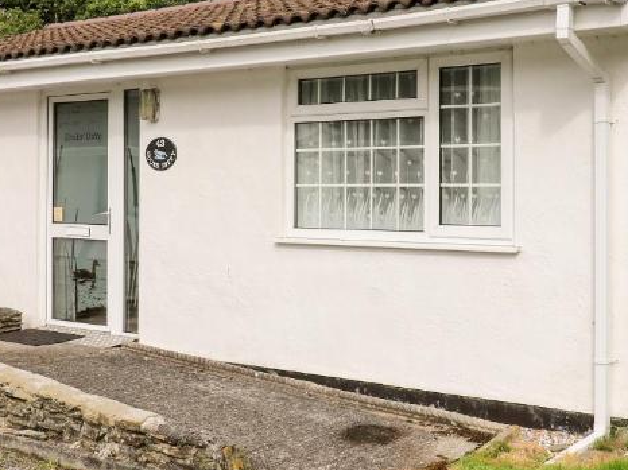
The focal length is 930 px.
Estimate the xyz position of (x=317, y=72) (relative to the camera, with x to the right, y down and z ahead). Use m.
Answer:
(0.03, -1.30, 7.31)

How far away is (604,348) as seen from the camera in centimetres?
580

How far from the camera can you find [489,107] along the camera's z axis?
645 centimetres

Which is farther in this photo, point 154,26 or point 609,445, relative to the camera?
point 154,26

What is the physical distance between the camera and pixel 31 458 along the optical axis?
596cm

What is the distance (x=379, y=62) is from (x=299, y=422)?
2703 mm

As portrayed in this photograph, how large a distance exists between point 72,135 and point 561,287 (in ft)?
17.8

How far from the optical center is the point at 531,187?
621 centimetres

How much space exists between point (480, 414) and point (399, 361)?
29.2 inches

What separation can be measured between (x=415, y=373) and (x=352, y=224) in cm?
126

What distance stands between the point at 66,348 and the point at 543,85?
16.3 feet

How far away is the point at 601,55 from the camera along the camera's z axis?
5.84m

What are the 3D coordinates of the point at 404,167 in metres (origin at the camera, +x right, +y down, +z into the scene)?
(0.69, -0.51, 6.90)

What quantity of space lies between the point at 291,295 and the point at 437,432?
187 cm

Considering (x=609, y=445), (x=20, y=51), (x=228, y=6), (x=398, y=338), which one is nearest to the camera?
(x=609, y=445)

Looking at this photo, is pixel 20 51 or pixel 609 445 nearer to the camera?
pixel 609 445

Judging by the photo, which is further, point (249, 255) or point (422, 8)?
point (249, 255)

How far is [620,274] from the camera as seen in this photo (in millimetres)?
5852

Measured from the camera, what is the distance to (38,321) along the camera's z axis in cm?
970

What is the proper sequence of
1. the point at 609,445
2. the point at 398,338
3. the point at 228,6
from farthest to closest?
the point at 228,6, the point at 398,338, the point at 609,445

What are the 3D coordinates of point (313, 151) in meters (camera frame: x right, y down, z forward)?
(0.00, -0.68, 7.45)

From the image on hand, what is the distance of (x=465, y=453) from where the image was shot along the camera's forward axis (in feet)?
18.8

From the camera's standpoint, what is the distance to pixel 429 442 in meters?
5.98
